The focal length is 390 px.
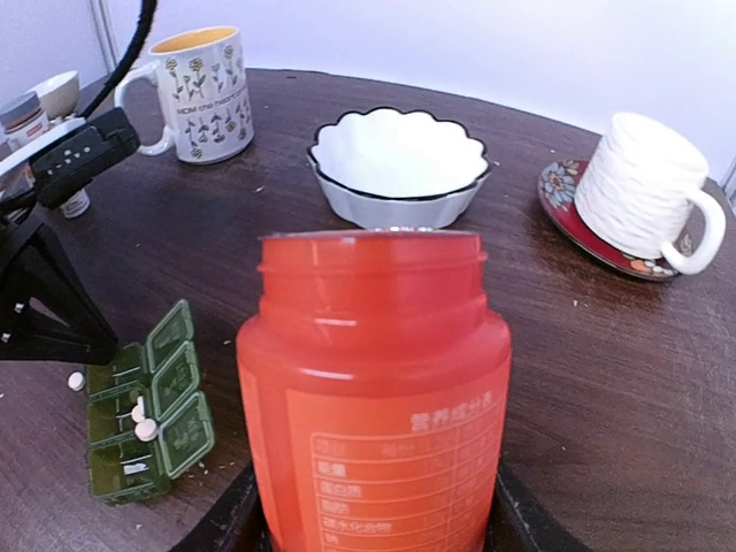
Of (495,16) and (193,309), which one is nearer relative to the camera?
(193,309)

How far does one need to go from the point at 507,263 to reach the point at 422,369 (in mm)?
233

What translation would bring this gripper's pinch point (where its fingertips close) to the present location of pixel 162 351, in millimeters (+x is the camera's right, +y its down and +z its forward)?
(-113, -13, 91)

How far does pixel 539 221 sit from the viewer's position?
303 mm

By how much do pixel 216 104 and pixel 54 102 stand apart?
0.388m

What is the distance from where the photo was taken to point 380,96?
1.518ft

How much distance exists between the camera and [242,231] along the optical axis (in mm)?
285

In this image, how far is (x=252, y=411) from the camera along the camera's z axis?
0.063 metres

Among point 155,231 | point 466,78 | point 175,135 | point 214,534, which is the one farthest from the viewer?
point 466,78

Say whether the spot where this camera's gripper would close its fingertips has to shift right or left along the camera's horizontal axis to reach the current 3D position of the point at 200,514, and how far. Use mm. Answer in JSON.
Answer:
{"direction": "left", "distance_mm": 38}

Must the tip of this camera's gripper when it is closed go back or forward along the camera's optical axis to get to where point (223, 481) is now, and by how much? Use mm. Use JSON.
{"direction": "forward", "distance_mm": 73}

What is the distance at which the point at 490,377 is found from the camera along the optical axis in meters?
0.061

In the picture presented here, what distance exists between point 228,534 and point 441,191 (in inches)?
11.28

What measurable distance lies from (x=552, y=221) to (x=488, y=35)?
29.9 cm

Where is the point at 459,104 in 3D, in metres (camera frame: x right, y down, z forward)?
(0.109, -0.214, 0.455)

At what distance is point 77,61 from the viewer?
58.0 cm

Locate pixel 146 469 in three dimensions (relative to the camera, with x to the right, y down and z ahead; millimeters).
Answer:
(-108, 94, 148)

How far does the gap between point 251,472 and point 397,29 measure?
54.8 centimetres

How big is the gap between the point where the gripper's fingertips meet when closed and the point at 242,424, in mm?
120

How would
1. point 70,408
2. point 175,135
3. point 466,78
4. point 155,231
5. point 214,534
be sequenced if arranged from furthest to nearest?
1. point 466,78
2. point 175,135
3. point 155,231
4. point 70,408
5. point 214,534

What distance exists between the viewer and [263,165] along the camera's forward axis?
1.139 feet

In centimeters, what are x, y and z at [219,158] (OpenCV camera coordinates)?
(-14.8, -11.0, 34.3)

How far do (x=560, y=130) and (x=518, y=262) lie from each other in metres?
0.264

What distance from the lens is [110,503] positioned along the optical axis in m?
0.135

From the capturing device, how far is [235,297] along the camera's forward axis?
0.242 meters

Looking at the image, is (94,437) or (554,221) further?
(554,221)

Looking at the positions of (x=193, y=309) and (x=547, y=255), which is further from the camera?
(x=547, y=255)
